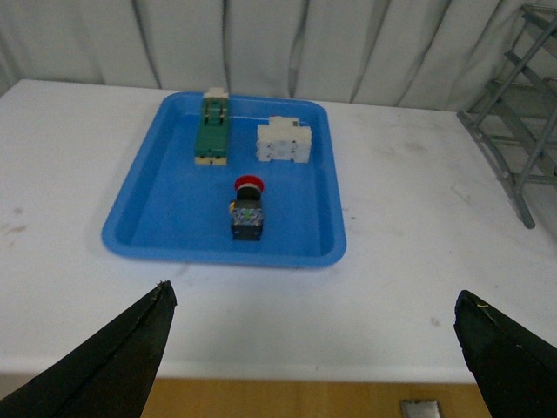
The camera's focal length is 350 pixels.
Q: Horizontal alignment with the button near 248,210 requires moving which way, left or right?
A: Left
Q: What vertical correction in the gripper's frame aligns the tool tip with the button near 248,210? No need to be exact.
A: 5 inches down
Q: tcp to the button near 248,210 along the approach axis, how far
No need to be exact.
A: Approx. 11 inches
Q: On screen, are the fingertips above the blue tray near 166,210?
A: No
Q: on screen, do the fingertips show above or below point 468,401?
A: Above
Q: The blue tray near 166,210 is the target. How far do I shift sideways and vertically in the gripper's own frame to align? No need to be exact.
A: 6 inches to the left, then 6 inches down
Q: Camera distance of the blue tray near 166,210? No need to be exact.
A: Approx. 17 inches
